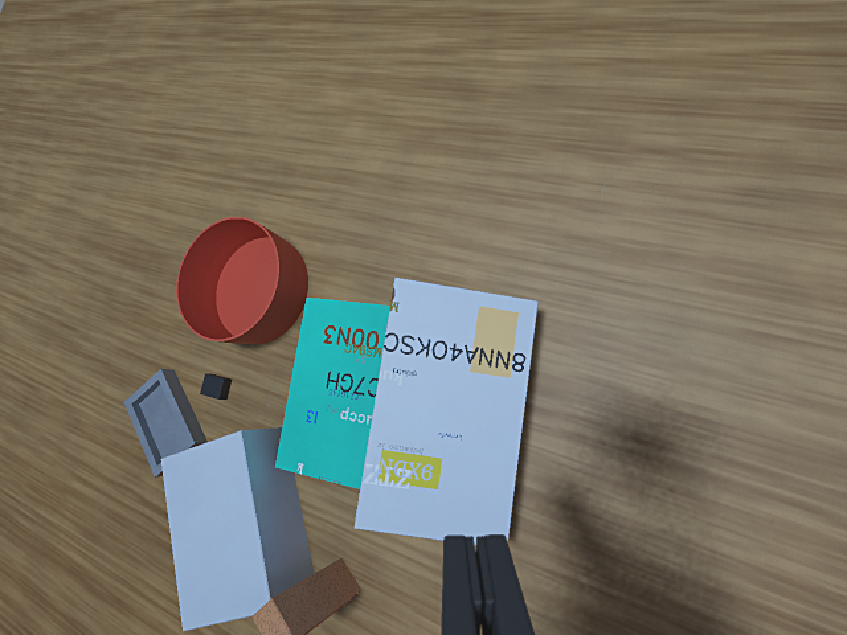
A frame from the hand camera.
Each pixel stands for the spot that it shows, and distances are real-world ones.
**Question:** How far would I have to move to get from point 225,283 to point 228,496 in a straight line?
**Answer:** 8 inches

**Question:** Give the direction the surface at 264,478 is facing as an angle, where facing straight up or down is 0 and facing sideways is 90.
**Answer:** 90°

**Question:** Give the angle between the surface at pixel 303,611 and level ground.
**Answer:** 90°

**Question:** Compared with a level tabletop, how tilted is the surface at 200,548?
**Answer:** 0°

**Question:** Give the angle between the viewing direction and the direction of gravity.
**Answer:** 23°

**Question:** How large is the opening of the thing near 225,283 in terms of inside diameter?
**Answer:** 4 inches

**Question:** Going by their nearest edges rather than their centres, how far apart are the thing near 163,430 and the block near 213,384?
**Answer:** 1 inch

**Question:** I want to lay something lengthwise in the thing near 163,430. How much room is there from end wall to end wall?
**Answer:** 3 inches

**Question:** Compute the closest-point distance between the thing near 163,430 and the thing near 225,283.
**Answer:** 3 inches

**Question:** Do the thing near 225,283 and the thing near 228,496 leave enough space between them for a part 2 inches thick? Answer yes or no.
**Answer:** yes

